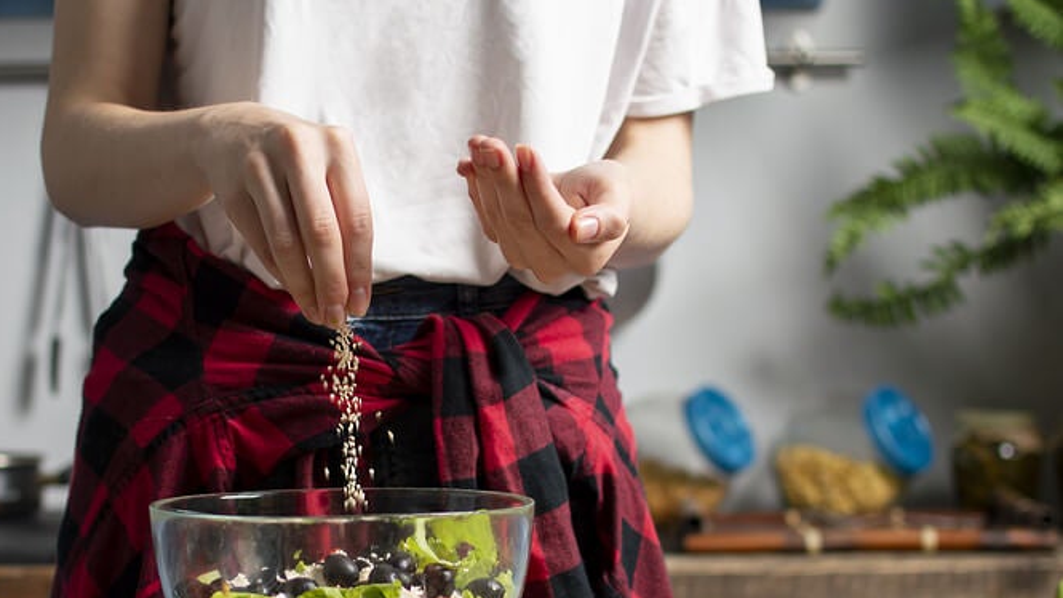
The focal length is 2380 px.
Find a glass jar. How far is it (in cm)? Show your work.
Pixel: (852, 453)
Edges: (779, 482), (929, 426)
Span in pixels = sqrt((929 - 779)^2 + (482 - 426)^2) = 160 px
Physical span: about 17.3 cm
Distance from the camera = focal length * physical span / span in pixels = 2380 * 17.3 / 160 = 257.3 cm
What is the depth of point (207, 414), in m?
1.544
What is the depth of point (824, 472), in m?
2.569
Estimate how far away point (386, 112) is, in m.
1.579
